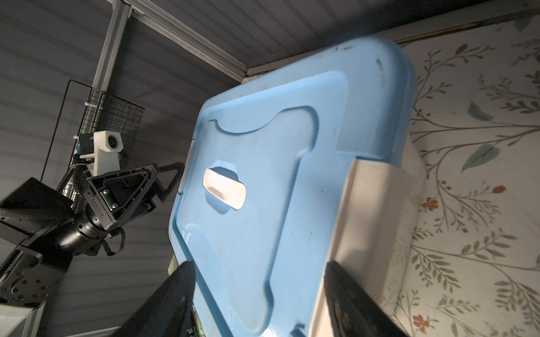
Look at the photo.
is it lined up with the blue lid within 1.9 centimetres or not
(Y/N)
N
